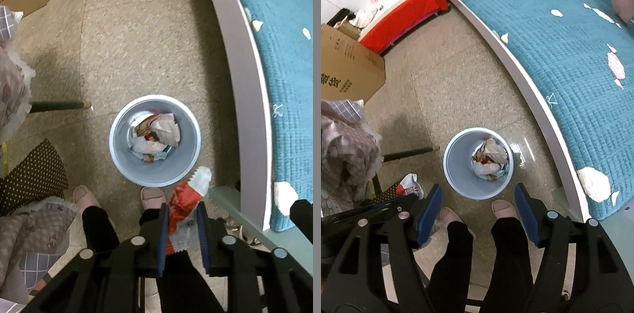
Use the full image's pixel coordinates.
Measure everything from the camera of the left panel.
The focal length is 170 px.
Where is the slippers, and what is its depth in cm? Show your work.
Location: (152, 196)
Edges: (140, 199), (165, 196)
Apparent size = √((165 - 140)² + (199 - 196)²) = 25 px
Real size ≈ 10.7 cm
Depth = focal length · real size / apparent size = 170 · 10.7 / 25 = 72.8 cm
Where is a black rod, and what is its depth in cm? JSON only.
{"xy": [56, 106], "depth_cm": 35.8}
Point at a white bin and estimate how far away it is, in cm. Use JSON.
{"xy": [121, 157], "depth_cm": 46.4}
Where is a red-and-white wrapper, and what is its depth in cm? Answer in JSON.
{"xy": [189, 199], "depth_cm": 10.5}
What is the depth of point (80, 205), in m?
0.625
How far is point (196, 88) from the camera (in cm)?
68.6
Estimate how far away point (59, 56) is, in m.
0.501
